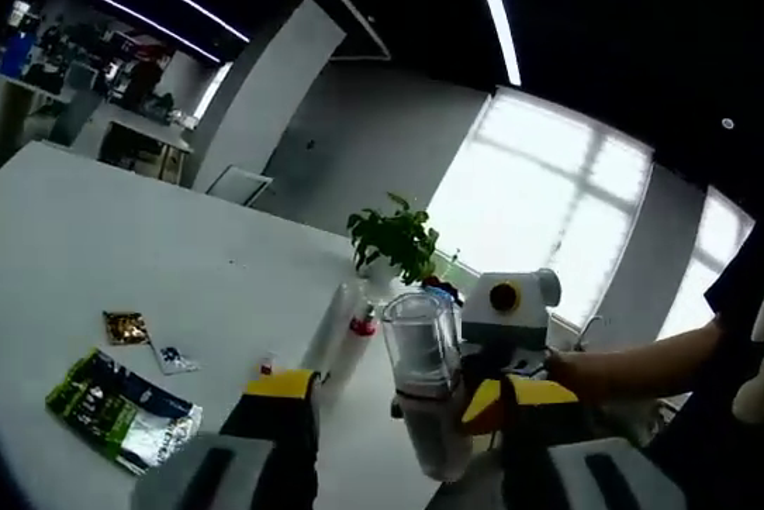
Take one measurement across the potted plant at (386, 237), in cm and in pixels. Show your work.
True size ≈ 35.8 cm
Endpoints: (349, 233), (435, 243)
Apparent size = √((435 − 349)² + (243 − 233)²) = 87 px
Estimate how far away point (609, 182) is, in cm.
218.3
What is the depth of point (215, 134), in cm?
222.1
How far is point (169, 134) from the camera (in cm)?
192.0
